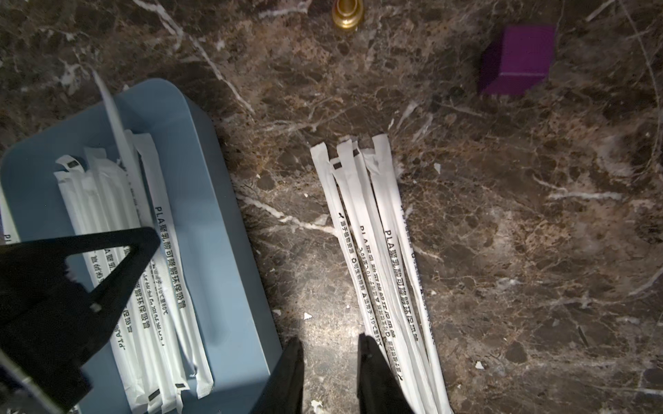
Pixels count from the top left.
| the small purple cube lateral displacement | 119mm right. |
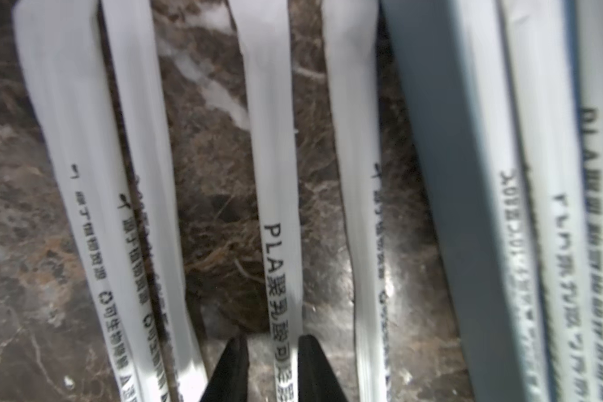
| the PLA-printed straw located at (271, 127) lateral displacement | 1mm right. |
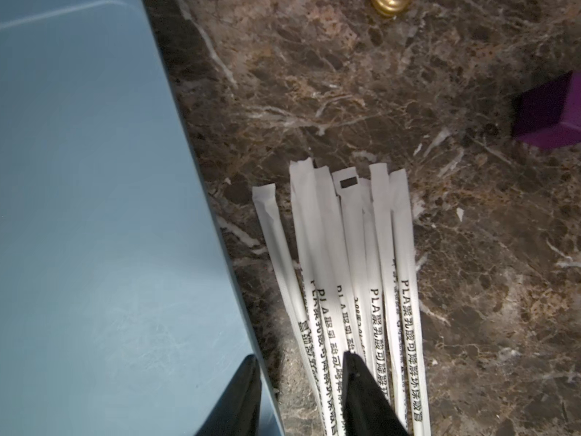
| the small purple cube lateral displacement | 147mm right. |
